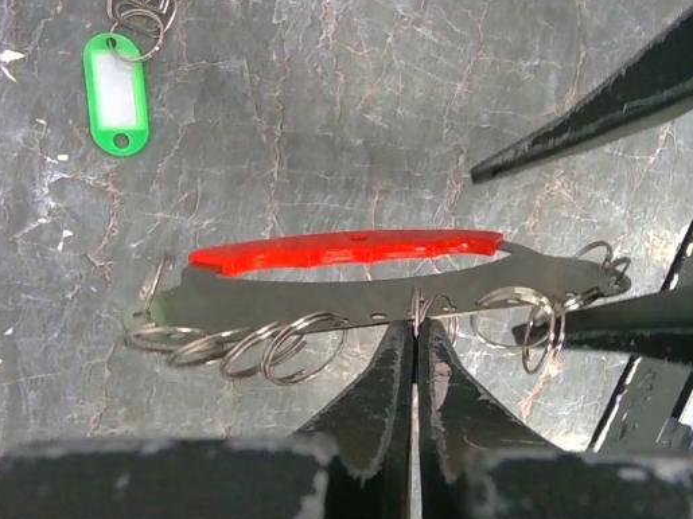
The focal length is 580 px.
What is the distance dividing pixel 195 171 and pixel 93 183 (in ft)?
0.13

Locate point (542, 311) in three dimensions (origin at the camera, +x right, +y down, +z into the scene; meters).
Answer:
(0.059, 0.015, 0.167)

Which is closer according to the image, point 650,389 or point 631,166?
point 631,166

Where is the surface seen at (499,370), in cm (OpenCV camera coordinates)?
(8.2, 5.9, 30.2)

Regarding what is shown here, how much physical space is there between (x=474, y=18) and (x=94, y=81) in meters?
0.17

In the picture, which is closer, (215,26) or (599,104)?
(599,104)

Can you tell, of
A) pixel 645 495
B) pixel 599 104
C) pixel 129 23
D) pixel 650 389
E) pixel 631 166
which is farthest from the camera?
pixel 650 389

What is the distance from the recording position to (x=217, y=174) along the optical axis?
0.27m

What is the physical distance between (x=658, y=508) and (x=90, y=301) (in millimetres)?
267

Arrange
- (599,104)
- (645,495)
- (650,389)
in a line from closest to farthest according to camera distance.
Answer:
(645,495)
(599,104)
(650,389)

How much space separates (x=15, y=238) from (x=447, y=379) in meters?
0.22

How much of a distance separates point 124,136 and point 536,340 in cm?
18.8

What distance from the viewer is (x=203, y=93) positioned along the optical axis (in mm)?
260

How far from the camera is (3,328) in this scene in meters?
0.26

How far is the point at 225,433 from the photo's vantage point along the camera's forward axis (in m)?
0.28

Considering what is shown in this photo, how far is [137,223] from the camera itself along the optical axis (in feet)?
0.86

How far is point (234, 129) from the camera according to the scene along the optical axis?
264 mm

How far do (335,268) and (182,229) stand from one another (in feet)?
0.23

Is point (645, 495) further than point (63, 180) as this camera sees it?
No

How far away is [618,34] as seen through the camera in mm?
286

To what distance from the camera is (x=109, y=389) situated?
272mm

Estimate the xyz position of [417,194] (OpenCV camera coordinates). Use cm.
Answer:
(3.5, -3.2, 28.1)

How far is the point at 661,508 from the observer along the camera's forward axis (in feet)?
0.10
